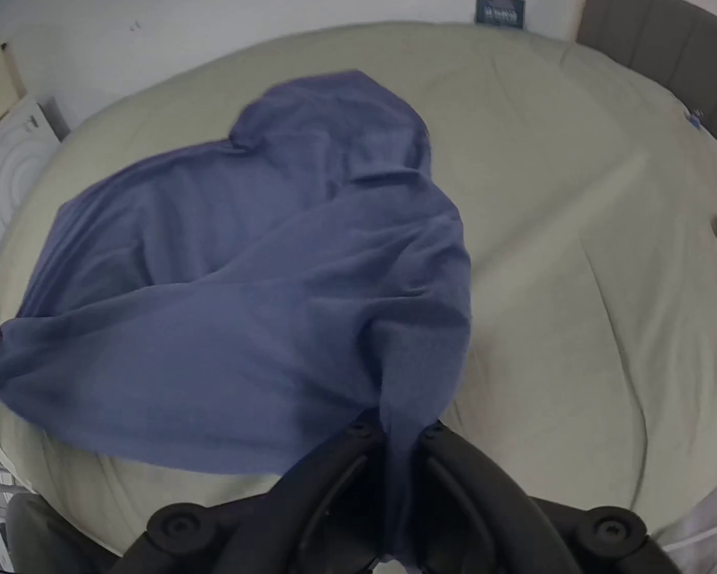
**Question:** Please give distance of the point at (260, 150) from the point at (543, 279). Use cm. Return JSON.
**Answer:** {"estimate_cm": 27.3}

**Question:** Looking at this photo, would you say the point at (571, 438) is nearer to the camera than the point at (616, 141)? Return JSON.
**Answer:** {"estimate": true}

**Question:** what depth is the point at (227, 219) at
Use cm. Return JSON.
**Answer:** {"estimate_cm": 22.5}

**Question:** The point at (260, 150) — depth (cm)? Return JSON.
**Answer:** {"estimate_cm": 25.9}

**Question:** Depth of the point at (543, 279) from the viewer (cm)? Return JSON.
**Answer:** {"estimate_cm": 17.5}

